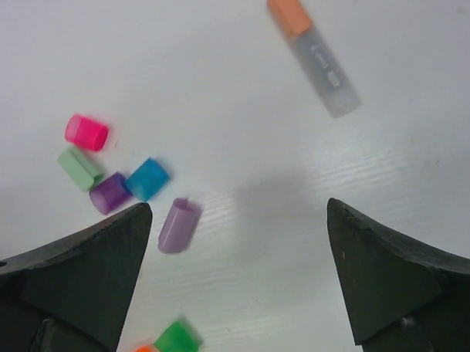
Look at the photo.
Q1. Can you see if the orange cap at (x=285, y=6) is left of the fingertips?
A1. No

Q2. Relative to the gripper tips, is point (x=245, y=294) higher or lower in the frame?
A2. Point (x=245, y=294) is lower in the frame.

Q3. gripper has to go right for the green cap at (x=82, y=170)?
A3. No

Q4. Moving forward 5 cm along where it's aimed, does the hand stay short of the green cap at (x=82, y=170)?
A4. Yes

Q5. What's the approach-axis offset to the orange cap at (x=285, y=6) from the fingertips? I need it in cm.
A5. The orange cap at (x=285, y=6) is 17.8 cm ahead.

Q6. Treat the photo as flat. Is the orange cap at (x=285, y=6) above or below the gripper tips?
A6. In the photo, the orange cap at (x=285, y=6) is above the gripper tips.

